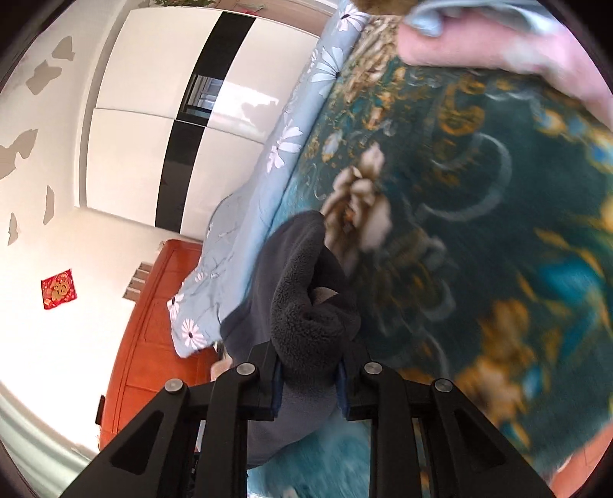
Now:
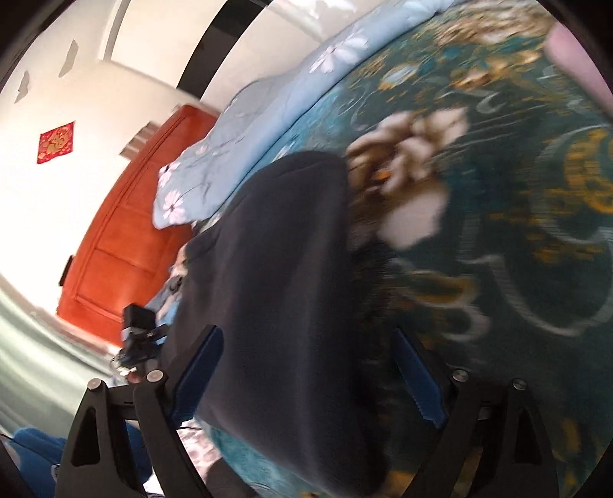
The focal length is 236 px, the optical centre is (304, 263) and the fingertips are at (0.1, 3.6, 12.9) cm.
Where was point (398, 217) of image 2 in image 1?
[368, 232]
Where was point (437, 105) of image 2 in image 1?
[363, 150]
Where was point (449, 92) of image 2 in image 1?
[367, 137]
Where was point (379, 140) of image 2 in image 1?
[338, 197]
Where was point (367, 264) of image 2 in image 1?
[364, 272]
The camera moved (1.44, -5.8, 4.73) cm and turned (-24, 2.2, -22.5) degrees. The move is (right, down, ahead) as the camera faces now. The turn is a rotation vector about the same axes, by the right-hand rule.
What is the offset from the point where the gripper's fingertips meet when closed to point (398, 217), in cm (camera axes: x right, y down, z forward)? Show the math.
Same point in image 1: (368, 232)
Lens distortion: small
Corrected for the turn = (368, 232) rotated by (24, -2.2, 22.5) degrees = (395, 153)
Parallax in y = 153 - 217 = -64 px
Pixels from centre = 153 - 263 = -110 px
Depth = (focal length * move down - pixels from centre * move ahead) / parallax = (236 * (-5.8) - (-110) * 4.73) / (-64) = (-1368.8 - (-520.3)) / (-64) = -848.5 / (-64) = 13.3 cm
Right of the camera ~ 5.7 cm
Down from the camera ~ -2.7 cm
From the fingertips = (right, down, depth) - fingertips = (5.7, -2.7, 13.3) - (0.1, 3.6, 12.9) = (5.6, -6.3, 0.4) cm
Would closing now pinch that exact spot? no
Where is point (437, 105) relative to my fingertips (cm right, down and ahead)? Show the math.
Same point in image 1: (363, 150)
Lens distortion: too large to triangulate
Depth by eye ~ 14.5 cm
Right of the camera ~ 11.5 cm
Down from the camera ~ -13.6 cm
From the fingertips = (right, down, depth) - fingertips = (11.5, -13.6, 14.5) - (0.1, 3.6, 12.9) = (11.4, -17.2, 1.6) cm
Would closing now pinch that exact spot? no
